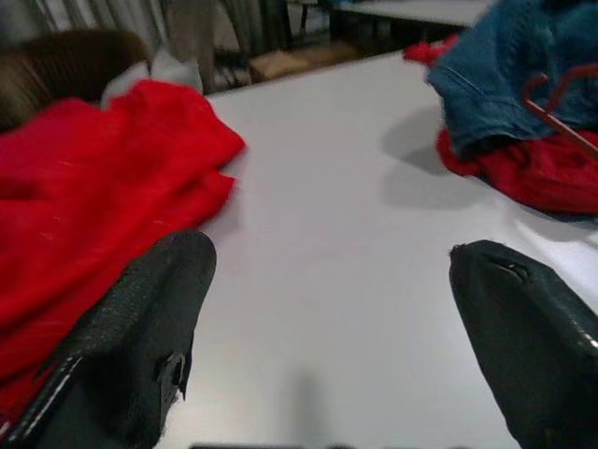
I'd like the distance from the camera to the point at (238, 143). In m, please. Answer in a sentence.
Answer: The camera is 0.46 m from the point at (238, 143).
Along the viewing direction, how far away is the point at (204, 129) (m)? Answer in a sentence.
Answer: It's roughly 0.50 m from the lens.
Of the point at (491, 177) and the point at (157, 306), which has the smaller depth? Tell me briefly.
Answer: The point at (157, 306), it seems.
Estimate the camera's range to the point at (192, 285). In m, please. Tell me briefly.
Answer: 0.08 m, roughly.
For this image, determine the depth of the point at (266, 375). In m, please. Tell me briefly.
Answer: About 0.23 m from the camera.
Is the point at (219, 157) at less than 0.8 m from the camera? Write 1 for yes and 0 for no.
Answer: 1
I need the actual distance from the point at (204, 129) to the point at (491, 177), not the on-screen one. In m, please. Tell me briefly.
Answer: Somewhere around 0.35 m.
